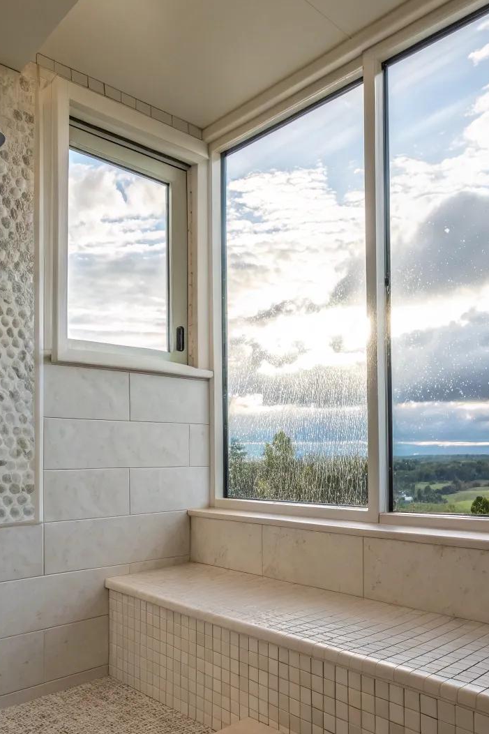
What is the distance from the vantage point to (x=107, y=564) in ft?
8.38

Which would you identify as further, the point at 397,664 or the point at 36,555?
the point at 36,555

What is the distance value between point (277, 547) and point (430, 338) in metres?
1.07

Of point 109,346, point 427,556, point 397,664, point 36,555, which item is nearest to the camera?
point 397,664

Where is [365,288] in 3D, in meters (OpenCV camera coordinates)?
(0.49, -0.31, 2.45)

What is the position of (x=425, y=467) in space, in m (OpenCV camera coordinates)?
(0.67, 0.38, 2.17)

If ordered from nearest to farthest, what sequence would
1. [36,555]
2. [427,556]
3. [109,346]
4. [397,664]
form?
[397,664], [427,556], [36,555], [109,346]

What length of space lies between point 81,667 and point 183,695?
1.89 feet

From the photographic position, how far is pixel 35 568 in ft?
7.61

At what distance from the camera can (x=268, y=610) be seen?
200 centimetres

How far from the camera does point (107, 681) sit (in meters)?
2.43

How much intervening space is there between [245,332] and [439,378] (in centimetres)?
111

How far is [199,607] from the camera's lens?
206cm

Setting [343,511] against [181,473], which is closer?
[343,511]

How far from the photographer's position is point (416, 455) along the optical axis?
2.21 metres

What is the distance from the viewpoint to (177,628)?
7.03ft

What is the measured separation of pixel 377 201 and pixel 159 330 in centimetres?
120

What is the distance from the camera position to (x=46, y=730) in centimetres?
197

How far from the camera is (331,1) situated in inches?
92.3

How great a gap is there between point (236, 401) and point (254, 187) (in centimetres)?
106

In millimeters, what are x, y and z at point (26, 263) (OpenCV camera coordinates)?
(-863, -402, 2423)

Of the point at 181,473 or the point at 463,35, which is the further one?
the point at 181,473

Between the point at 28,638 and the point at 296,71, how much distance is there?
2648mm
